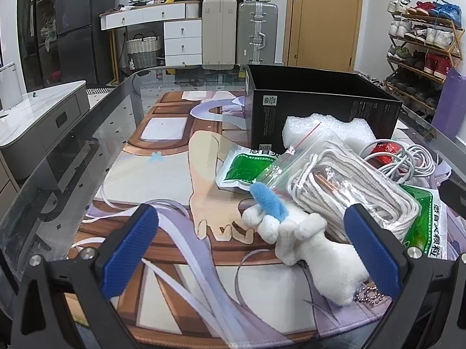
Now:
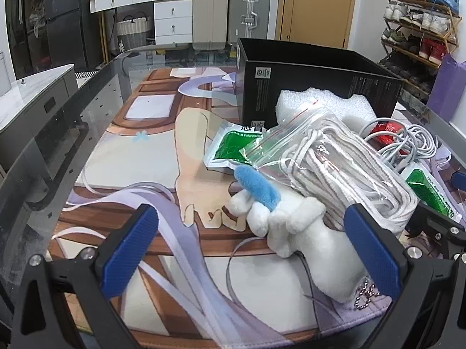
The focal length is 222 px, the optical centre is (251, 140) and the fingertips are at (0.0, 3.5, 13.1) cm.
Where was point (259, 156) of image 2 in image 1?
[266, 177]
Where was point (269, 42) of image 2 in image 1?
[275, 68]
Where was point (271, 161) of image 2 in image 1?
[278, 183]
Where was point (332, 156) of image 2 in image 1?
[331, 177]
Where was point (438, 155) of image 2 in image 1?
[438, 172]
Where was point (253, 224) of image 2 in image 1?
[264, 232]
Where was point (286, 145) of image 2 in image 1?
[291, 168]
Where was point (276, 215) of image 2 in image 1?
[286, 224]
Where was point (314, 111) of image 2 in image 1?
[317, 134]
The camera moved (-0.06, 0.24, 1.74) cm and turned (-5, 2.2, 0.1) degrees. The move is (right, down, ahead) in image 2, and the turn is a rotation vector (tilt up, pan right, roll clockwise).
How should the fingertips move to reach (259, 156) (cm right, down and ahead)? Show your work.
Same point in image 1: (266, 177)
Lens distortion: small
Corrected for the turn = (266, 177) rotated by (5, -2.2, -0.1) degrees = (257, 157)
Parallax in x = 257 − 259 = -2 px, too small to triangulate
Depth by eye ≈ 14.0 cm
Right of the camera = (x − centre x) × depth / focal length = (259 − 251) × 14.0 / 222 = 0.5 cm
Down from the camera = (y − centre y) × depth / focal length = (156 − 140) × 14.0 / 222 = 1.0 cm
From the fingertips = (right, down, depth) − fingertips = (0.5, 1.0, 14.0) − (0.0, 3.5, 13.1) = (0.5, -2.5, 0.9) cm
Between the fingers? no
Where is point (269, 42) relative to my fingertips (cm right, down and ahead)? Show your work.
Same point in image 1: (275, 68)
Lens distortion: small
Corrected for the turn = (275, 68) rotated by (5, -2.2, -0.1) degrees = (267, 46)
Parallax in y = 46 − 42 = 4 px, too small to triangulate
Depth by eye ≈ 26.8 cm
Right of the camera ≈ 2.3 cm
Down from the camera ≈ -12.9 cm
From the fingertips = (right, down, depth) − fingertips = (2.3, -12.9, 26.8) − (0.0, 3.5, 13.1) = (2.3, -16.4, 13.7) cm
Between the fingers? no
